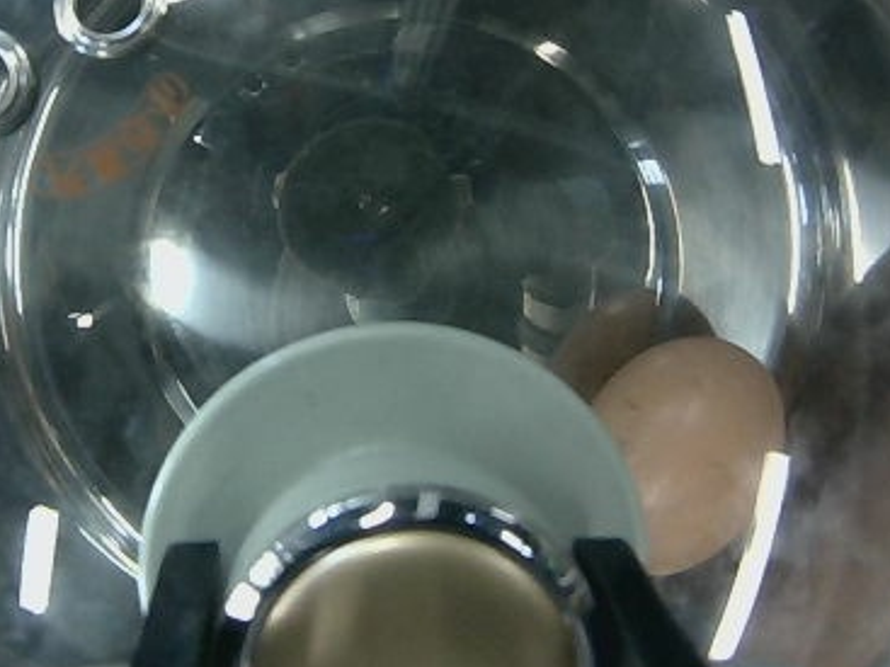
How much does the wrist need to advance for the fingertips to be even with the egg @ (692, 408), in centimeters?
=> 9.3 cm
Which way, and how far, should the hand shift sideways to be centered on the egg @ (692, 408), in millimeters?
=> 75 mm to the right
